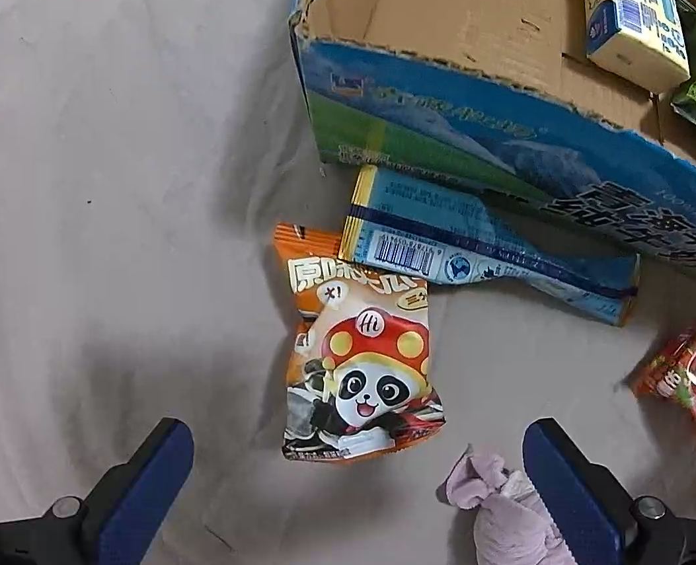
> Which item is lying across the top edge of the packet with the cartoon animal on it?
A blue wrapper with a barcode
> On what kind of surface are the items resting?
A plain greyish, cloth-like surface
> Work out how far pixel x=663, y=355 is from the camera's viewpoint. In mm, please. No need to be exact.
About 205 millimetres.
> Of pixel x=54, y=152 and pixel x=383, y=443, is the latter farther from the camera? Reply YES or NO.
NO.
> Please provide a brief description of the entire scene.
An orange snack packet showing a cartoon panda in a red mushroom-shaped hat lies on a greyish surface, partly covered by a blue wrapper. A printed cardboard box stands at the upper right with a small carton inside, while a red packet and a pale purple cloth-like item are visible towards the right and bottom. Two dark gripper fingers extend into view from the lower corners.
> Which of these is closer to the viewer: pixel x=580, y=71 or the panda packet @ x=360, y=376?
The panda packet @ x=360, y=376.
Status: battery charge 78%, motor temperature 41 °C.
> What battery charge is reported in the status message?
78%
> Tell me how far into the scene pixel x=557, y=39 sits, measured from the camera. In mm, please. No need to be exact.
About 231 millimetres.
